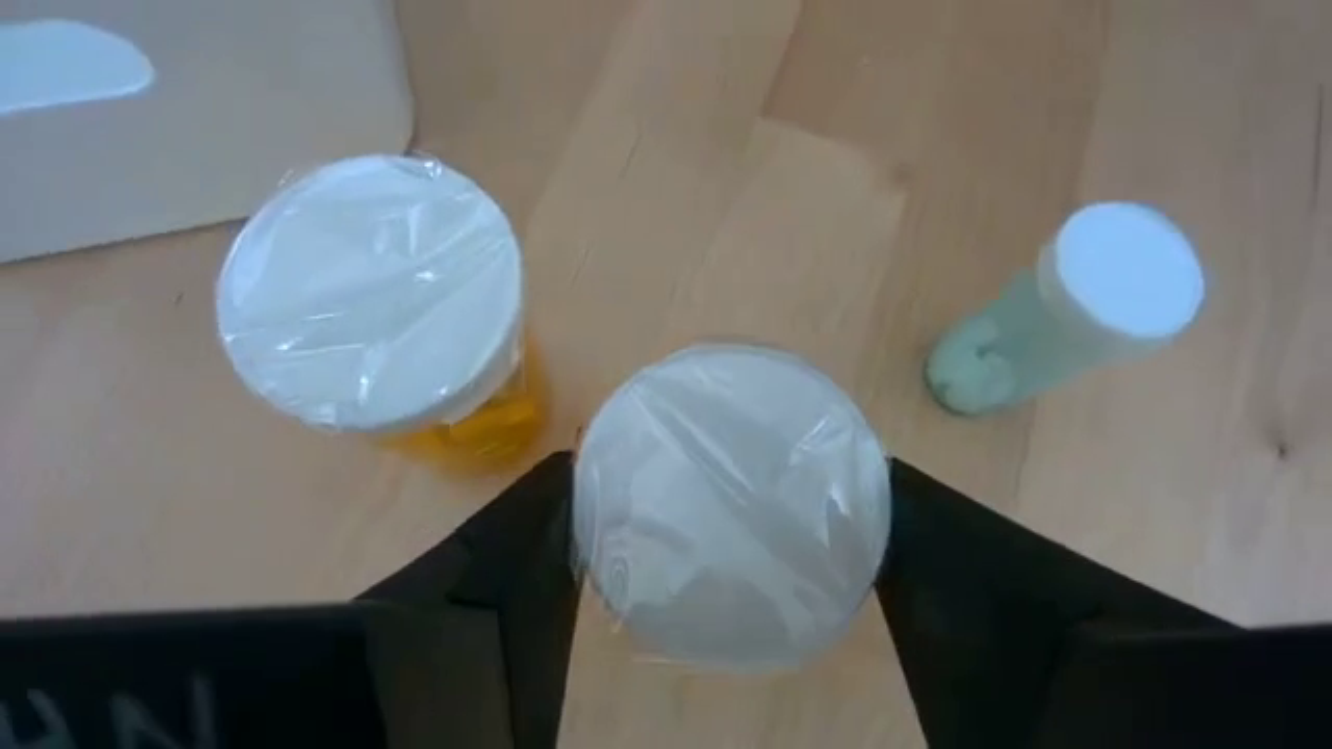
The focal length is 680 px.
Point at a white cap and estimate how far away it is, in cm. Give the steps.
Location: (371, 271)
Endpoints: (217, 293), (521, 293)
Size in the image = 521 - 217 = 304 px
Real size ~ 4.5 cm
Depth = focal length * real size / size in the image = 680 * 4.5 / 304 = 10.1 cm
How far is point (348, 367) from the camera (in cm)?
9.7
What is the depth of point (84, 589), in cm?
14.6
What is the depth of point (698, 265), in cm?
17.9
